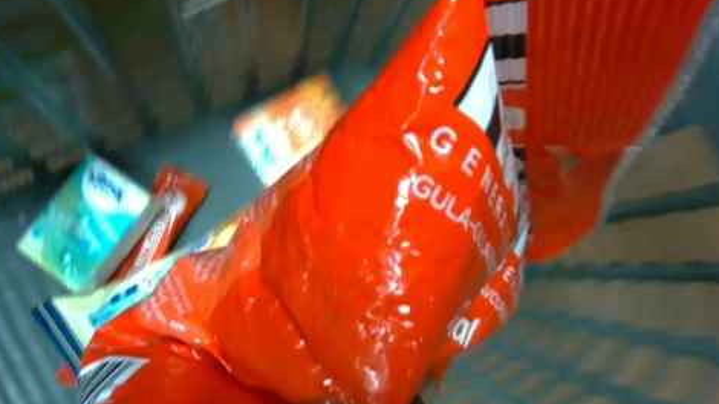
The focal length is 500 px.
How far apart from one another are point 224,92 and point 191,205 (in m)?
0.081

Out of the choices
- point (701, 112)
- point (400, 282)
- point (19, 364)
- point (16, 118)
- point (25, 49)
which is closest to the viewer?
point (400, 282)

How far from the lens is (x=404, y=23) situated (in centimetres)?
32.3

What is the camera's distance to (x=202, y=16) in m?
0.249

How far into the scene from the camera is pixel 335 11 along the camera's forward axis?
1.001ft

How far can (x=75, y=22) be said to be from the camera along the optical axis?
21.1cm

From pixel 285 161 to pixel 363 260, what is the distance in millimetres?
280

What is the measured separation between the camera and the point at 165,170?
35.4 cm

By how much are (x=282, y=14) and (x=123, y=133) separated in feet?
0.440

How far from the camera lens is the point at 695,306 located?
21.8cm

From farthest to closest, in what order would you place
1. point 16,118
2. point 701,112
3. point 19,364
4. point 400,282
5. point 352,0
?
point 19,364 → point 352,0 → point 16,118 → point 701,112 → point 400,282

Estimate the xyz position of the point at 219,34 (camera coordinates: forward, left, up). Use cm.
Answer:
(27.2, 7.5, 8.9)

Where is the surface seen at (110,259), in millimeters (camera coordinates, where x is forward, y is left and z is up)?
(319, 158, -37)

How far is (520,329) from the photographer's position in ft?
1.067

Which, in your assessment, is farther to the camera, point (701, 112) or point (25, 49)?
point (25, 49)

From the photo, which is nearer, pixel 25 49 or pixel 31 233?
pixel 25 49

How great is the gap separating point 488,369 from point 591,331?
6.9 cm

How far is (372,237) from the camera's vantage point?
0.266 feet

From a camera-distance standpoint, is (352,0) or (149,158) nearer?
(352,0)

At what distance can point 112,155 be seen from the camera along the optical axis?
344 millimetres

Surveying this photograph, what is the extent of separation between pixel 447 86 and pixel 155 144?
31.4cm

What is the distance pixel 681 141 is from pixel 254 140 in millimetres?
255

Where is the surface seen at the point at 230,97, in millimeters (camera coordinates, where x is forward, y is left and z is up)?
(351, 89, 72)
